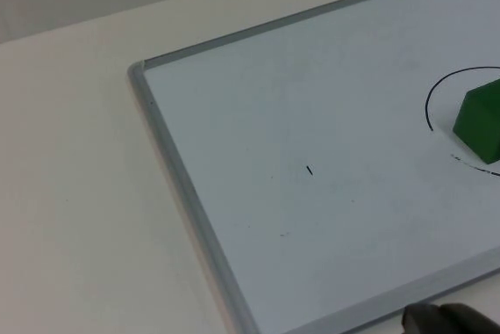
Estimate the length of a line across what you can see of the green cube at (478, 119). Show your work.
True span ~ 6.1 cm
Edge pixels: (478, 88), (478, 156)
Span in the image = 156 - 88 = 68 px
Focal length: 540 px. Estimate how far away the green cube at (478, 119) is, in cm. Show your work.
Depth = focal length * true span / span in the image = 540 * 6.1 / 68 = 48.4 cm
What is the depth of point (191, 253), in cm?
46.2
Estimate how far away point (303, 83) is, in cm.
58.8
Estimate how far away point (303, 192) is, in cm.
49.1
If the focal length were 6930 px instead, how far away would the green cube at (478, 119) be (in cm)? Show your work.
Depth = focal length * true span / span in the image = 6930 * 6.1 / 68 = 621.7 cm
